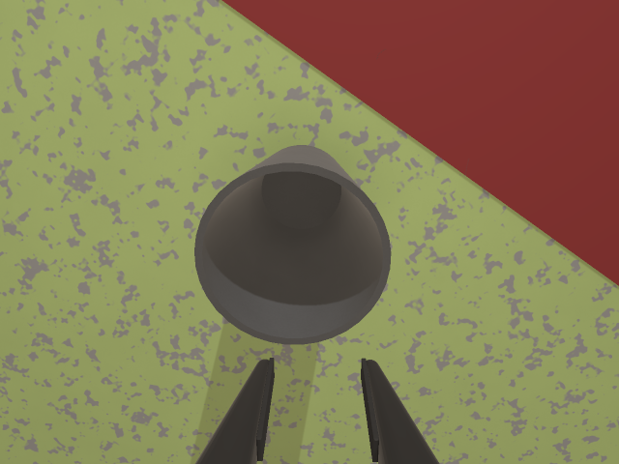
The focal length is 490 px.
The camera sees point [29, 195] at a depth of twenty-nine centimetres.
Seen from the camera, point [230, 320] lies at a depth of nineteen centimetres.
Measured point to point, point [145, 126] and the cup @ [293, 249] are eleven centimetres apart.
